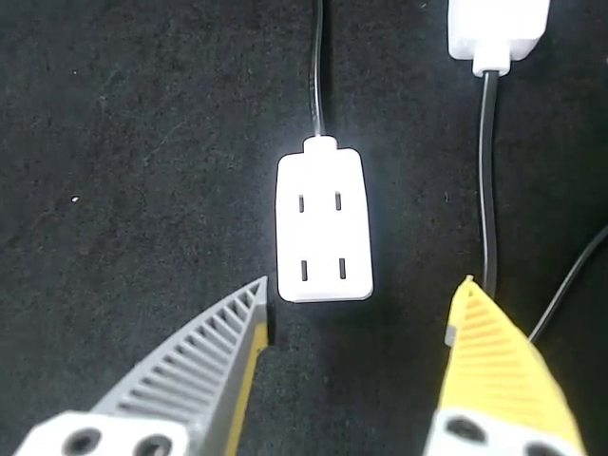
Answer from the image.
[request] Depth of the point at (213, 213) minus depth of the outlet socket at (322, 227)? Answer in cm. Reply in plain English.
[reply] It's 2.5 centimeters deeper.
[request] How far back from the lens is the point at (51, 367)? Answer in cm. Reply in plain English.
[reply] Depth: 15.8 centimeters.
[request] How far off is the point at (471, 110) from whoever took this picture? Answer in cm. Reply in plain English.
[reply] 15.3 centimeters, roughly.
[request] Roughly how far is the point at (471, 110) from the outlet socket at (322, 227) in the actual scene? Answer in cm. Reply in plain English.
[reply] 7.0 centimeters
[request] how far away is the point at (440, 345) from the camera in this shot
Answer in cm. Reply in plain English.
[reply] It's roughly 14.2 centimeters from the lens.
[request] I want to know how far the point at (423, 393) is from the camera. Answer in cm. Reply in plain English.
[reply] Depth: 14.1 centimeters.
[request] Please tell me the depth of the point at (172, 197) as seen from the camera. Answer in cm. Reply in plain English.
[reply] The point at (172, 197) sits about 16.2 centimeters away.
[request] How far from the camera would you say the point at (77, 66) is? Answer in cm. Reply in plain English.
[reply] The depth is 17.7 centimeters.
